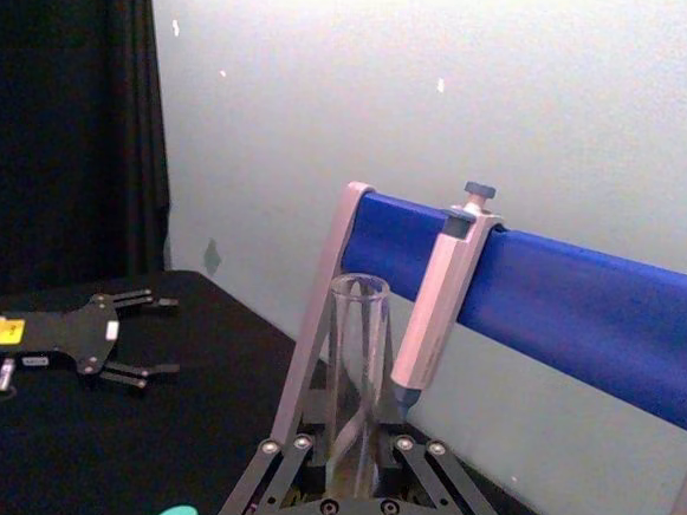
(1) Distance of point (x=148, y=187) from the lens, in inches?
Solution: ~37.3 in
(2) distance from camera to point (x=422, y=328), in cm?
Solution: ~29.2 cm
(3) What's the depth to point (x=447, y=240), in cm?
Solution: ~28.3 cm
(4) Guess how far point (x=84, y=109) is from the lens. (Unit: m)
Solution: ~0.868 m
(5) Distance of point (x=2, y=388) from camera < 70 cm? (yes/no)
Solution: yes
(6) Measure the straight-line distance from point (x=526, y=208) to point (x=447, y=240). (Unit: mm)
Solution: ~152 mm
